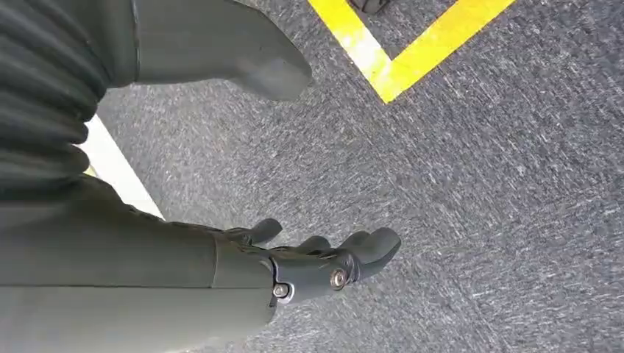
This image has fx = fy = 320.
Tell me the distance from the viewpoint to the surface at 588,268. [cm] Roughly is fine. about 52 cm
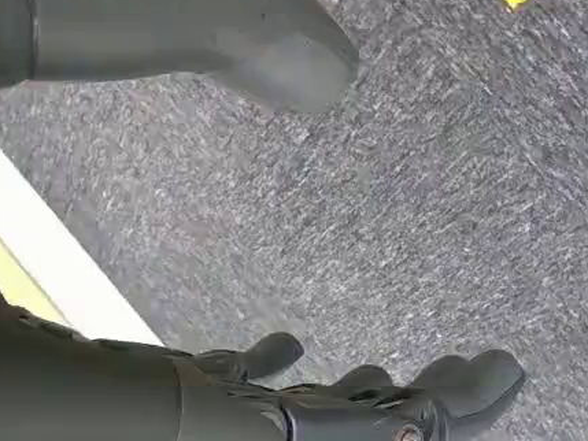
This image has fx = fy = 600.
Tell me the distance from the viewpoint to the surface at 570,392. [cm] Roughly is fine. about 71 cm
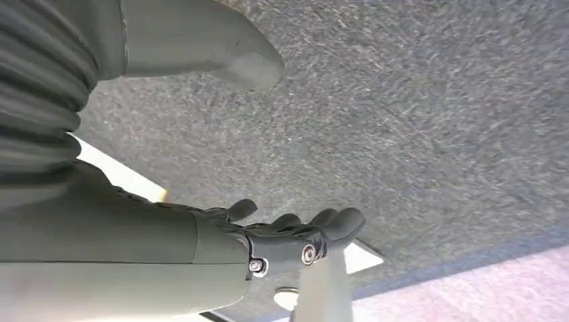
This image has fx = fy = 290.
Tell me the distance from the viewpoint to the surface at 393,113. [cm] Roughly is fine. about 71 cm
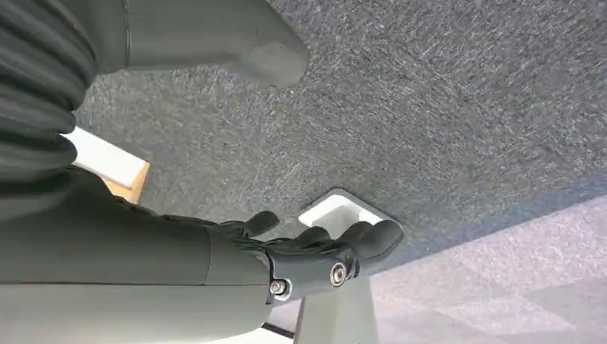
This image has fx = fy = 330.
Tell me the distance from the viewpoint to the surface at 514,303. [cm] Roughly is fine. about 147 cm
